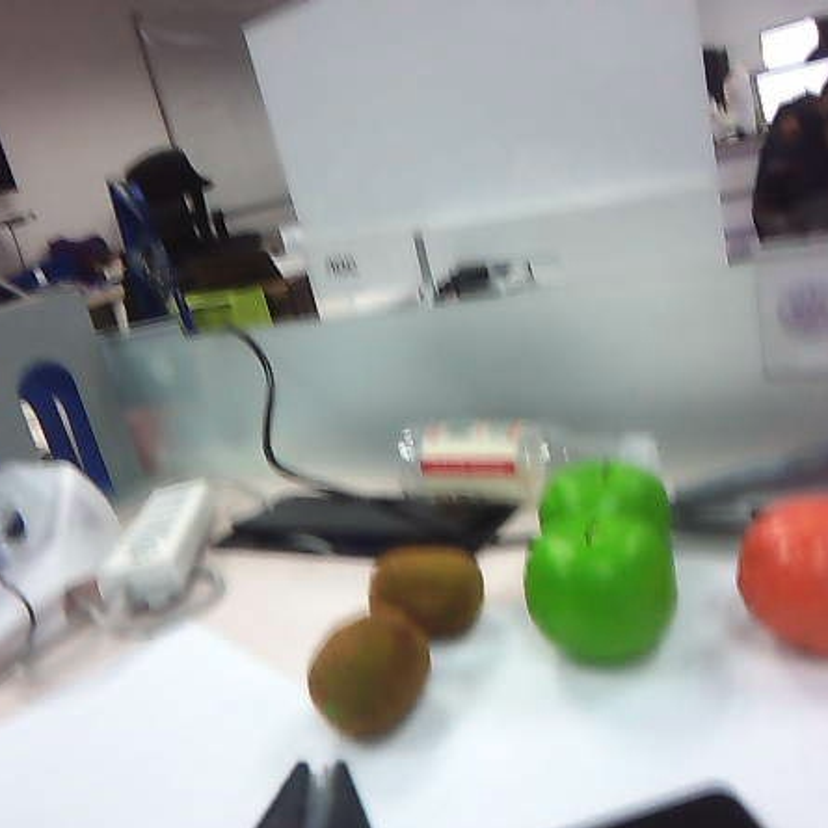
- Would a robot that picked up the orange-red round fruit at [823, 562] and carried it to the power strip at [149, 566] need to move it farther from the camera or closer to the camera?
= farther
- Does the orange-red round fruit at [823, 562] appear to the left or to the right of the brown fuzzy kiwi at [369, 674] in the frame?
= right
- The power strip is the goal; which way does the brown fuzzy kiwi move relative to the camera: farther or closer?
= farther
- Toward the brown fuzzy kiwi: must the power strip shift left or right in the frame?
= right
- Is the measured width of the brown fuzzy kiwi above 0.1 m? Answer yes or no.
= no
